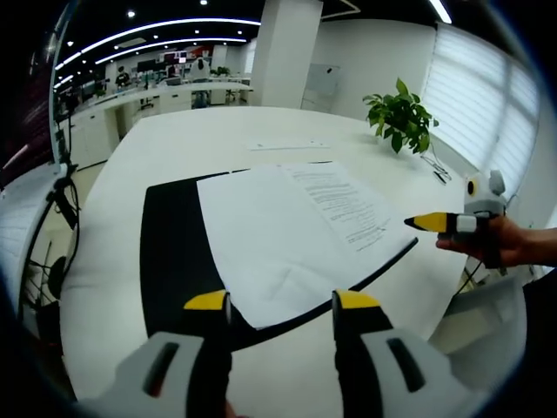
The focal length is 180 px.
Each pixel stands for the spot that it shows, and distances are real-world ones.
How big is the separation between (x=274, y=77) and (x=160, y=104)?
166.4 centimetres

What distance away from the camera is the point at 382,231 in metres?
0.305

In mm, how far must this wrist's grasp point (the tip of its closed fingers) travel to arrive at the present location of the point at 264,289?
100

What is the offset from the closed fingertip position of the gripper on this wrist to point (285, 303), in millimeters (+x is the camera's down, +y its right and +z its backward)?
(51, 2, -78)

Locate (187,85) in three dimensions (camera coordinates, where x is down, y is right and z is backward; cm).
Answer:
(-179.2, -135.2, -197.1)

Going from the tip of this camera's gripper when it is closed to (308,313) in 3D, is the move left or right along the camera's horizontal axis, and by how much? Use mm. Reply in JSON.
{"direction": "right", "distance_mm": 30}

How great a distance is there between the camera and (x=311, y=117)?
93.9cm

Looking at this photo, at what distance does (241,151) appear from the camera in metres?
0.470

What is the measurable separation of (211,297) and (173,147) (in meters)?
0.497

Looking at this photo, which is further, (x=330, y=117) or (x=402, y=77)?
(x=402, y=77)

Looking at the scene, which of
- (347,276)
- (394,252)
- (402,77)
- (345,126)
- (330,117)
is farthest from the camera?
(402,77)

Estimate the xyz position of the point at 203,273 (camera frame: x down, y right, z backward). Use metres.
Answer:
(0.082, -0.098, -0.208)

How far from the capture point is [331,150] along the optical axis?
1.941 ft

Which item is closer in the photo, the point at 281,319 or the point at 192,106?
the point at 281,319

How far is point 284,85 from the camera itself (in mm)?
2412

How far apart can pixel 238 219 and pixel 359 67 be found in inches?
125.49

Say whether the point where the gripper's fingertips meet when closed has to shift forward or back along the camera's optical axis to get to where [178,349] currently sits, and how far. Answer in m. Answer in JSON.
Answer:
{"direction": "back", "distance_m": 0.069}

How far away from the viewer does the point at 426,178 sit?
2.137 feet

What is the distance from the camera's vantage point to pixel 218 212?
288mm

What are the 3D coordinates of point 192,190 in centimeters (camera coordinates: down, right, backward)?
(-3.6, -16.8, -32.2)

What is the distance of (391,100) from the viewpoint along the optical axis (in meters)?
0.650

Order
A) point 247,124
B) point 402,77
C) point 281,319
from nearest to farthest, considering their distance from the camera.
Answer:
point 281,319 < point 247,124 < point 402,77

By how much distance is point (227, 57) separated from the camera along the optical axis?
5.124m

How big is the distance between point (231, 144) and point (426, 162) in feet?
3.894

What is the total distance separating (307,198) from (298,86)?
9.723 ft

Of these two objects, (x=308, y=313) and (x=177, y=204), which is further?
(x=177, y=204)

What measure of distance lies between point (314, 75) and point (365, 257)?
370.9 centimetres
